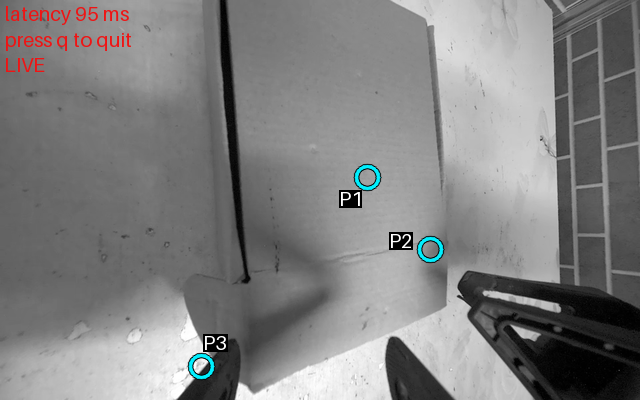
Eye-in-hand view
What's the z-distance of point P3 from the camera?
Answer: 13.8 centimetres
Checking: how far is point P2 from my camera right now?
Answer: 15.8 centimetres
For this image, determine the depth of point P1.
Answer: 13.2 centimetres
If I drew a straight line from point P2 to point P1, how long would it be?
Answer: 7.2 centimetres
